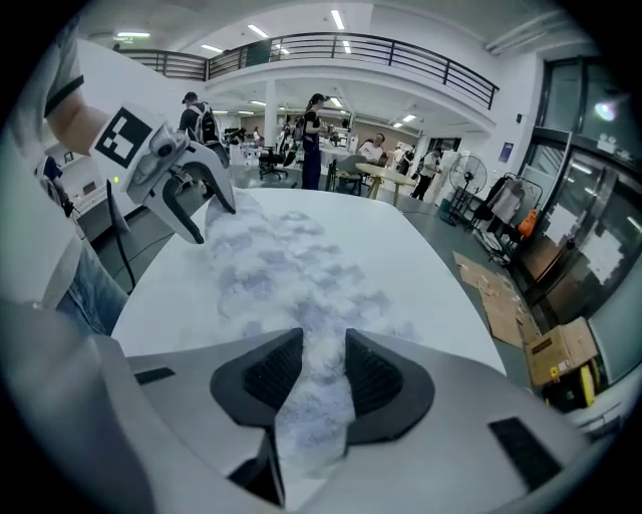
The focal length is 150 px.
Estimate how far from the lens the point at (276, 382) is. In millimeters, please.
70 mm

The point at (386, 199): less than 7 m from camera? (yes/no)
yes

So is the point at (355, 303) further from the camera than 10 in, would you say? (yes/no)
no

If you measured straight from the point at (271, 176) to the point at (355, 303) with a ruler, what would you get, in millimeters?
3965 mm

